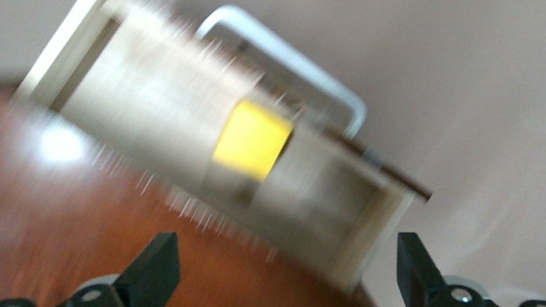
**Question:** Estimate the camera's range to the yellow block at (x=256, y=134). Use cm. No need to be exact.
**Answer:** That's 33 centimetres.

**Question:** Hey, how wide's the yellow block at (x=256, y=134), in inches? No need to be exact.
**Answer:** I'd put it at 2 inches.

